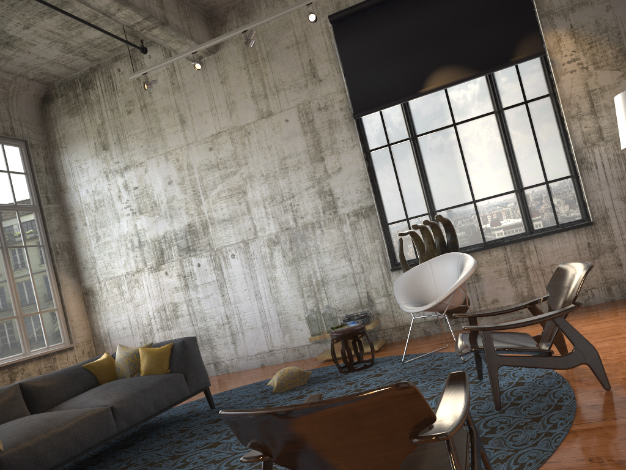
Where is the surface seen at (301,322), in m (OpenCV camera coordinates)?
(-0.17, 1.01, 7.78)

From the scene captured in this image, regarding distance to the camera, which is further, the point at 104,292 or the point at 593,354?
the point at 104,292

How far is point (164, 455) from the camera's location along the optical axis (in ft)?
14.8

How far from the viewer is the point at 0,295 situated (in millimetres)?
7716

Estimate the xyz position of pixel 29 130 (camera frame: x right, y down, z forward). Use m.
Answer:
(-4.63, -1.99, 8.85)

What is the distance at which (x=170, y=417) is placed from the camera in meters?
5.98

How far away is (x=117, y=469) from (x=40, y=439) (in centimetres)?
77

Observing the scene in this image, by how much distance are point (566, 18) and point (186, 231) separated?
19.2 ft

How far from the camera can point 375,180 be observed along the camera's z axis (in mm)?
7425

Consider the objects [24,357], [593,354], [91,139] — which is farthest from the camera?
[91,139]

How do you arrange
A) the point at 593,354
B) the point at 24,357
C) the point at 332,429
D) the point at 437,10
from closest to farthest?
the point at 332,429, the point at 593,354, the point at 437,10, the point at 24,357

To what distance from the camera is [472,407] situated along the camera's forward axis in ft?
12.4

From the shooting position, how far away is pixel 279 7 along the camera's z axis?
25.1 ft

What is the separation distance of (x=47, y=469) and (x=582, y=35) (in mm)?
7021

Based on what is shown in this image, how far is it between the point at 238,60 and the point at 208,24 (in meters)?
0.75

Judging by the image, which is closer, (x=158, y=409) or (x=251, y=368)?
(x=158, y=409)

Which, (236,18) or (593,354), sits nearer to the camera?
(593,354)

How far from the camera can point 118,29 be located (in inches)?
310

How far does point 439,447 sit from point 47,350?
7.48m

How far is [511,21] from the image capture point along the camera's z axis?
665cm

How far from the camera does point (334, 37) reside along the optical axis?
747 centimetres

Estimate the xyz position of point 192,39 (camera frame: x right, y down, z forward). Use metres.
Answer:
(-1.65, -2.91, 7.42)

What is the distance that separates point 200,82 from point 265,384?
458 cm
